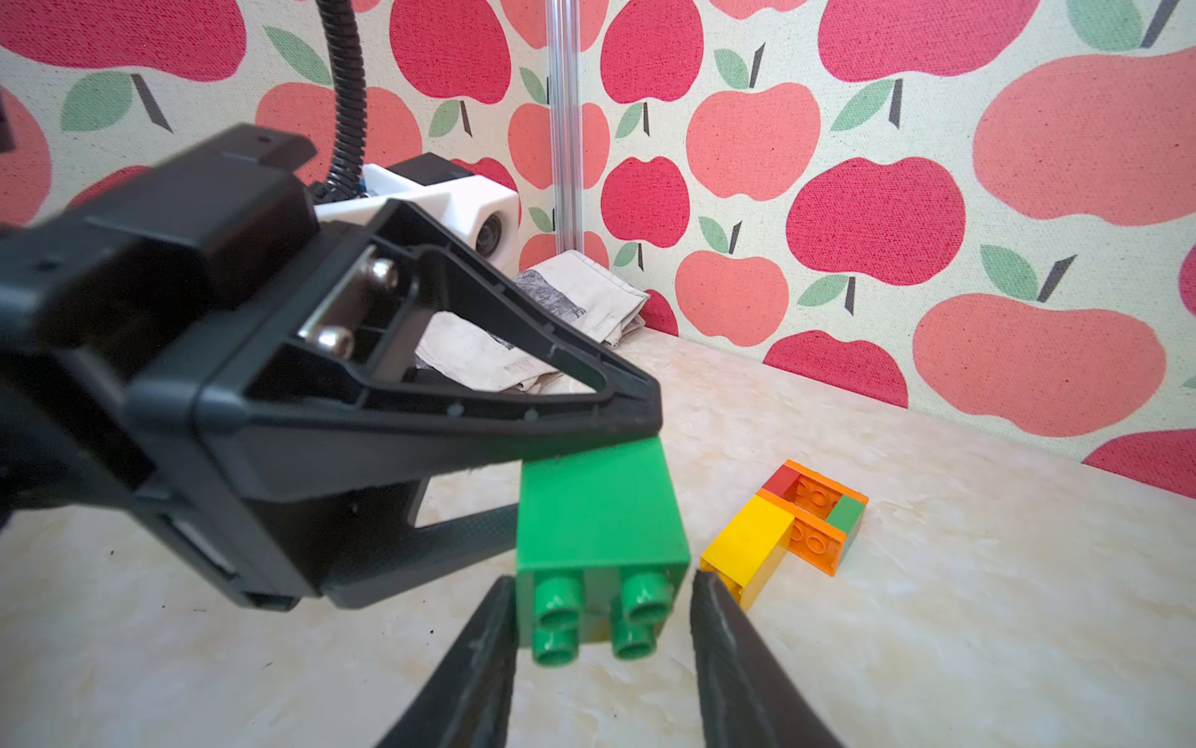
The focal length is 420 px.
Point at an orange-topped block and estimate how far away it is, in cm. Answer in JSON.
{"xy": [836, 528], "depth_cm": 30.3}
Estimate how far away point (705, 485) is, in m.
0.388
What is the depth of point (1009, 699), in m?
0.234
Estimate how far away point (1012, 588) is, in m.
0.294
